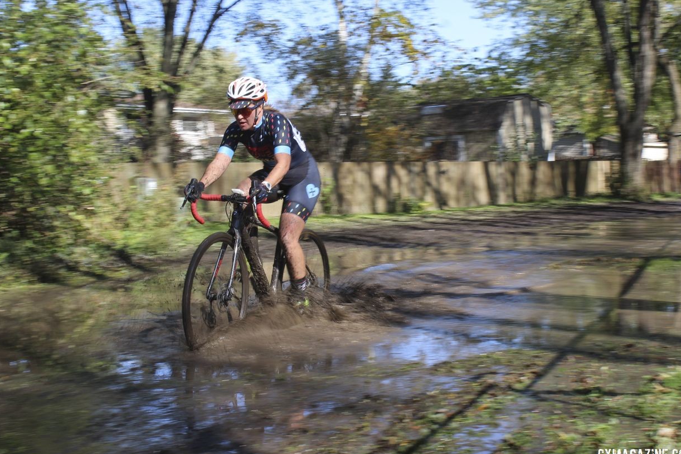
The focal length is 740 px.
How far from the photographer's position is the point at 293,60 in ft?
65.1

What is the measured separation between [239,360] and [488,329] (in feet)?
6.77

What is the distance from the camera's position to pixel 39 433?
3.80 metres

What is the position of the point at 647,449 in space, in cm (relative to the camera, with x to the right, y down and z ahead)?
(136, 98, 326)

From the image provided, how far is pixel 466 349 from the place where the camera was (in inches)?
209

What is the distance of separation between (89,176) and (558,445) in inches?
289

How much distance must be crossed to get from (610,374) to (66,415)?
124 inches

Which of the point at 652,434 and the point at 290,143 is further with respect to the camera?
the point at 290,143

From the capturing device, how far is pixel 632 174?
2738cm

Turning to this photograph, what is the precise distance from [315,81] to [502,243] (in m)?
8.99

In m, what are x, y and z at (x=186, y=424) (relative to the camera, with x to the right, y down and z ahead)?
(-0.80, 1.03, 3.86)

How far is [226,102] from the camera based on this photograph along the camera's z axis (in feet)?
67.3

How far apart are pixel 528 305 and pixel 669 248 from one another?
17.3 ft

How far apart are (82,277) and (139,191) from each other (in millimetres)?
2389

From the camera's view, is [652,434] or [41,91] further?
[41,91]

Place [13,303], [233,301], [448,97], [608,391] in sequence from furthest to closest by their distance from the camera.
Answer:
[448,97] → [13,303] → [233,301] → [608,391]

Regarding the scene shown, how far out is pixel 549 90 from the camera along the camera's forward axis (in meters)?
42.2

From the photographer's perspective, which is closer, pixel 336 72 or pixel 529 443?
pixel 529 443

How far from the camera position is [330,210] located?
61.1 ft

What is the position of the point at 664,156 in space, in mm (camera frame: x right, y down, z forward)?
(33406, -7251, 76074)

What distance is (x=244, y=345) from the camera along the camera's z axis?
557 centimetres

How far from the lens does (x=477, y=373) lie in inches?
183

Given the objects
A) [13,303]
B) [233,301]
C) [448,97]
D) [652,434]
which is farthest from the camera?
[448,97]
